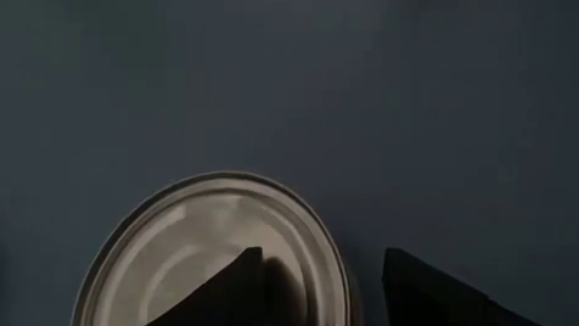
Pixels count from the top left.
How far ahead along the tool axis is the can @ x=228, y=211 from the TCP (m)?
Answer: 0.016 metres
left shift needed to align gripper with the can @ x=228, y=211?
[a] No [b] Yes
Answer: b
